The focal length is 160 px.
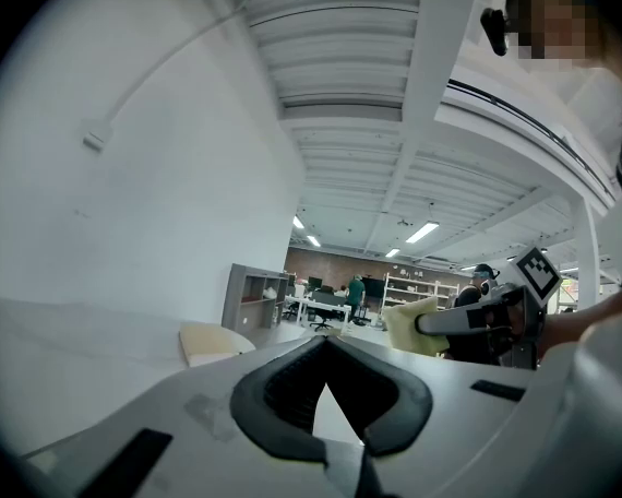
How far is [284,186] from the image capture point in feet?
5.764

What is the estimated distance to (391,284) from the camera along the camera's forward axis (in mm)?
4101

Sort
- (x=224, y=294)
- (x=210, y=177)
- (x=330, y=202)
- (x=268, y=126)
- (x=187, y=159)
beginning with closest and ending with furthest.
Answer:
1. (x=187, y=159)
2. (x=210, y=177)
3. (x=224, y=294)
4. (x=268, y=126)
5. (x=330, y=202)

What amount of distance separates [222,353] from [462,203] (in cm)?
325.3

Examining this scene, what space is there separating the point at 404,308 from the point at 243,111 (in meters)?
1.411

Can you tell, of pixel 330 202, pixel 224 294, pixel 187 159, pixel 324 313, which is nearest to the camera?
pixel 187 159

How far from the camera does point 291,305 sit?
3.860m

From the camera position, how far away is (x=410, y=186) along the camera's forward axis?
6.863 ft

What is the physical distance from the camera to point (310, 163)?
223.7cm

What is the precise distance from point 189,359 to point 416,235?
339.1 centimetres

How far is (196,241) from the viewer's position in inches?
32.95

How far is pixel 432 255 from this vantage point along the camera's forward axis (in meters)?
3.885

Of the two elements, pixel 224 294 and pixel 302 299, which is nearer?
pixel 224 294

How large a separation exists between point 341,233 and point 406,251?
73.54 inches

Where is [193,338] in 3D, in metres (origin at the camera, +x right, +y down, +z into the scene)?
(-0.364, 0.269, 0.410)

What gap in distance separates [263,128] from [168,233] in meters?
1.105

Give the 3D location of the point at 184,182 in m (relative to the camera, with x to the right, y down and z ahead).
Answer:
(-0.637, -0.337, 0.698)

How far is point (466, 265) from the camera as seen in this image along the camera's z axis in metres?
3.583

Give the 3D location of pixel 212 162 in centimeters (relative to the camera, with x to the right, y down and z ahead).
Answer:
(-57.5, -50.6, 82.8)

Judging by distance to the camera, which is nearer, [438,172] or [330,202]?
[438,172]

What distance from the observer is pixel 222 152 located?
87.9cm

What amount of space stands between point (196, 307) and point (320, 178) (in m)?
2.431
